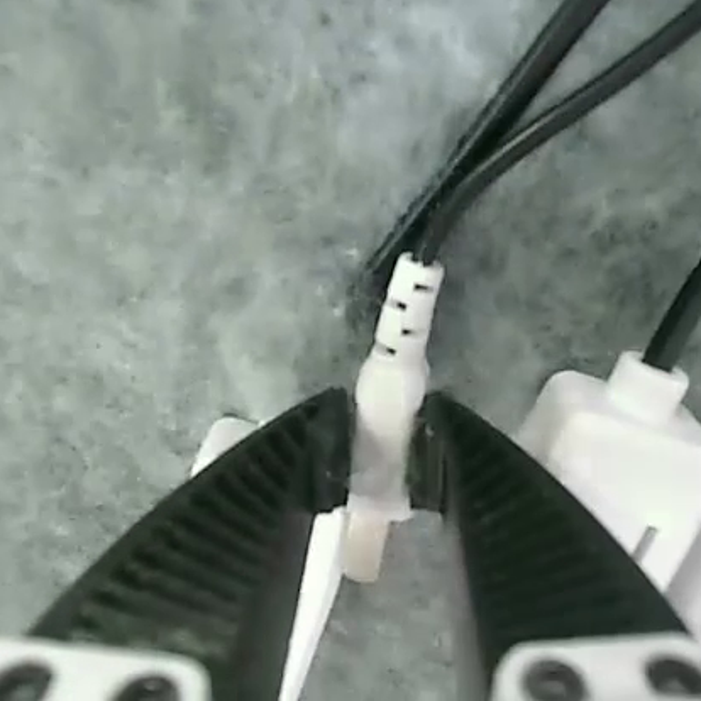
Measured end to end, the ribbed strain relief at (647, 391) is approximately 1.1 centimetres.
Along the camera's viewing axis, the white rectangular socket block at (622, 442) is 11.7 centimetres out.
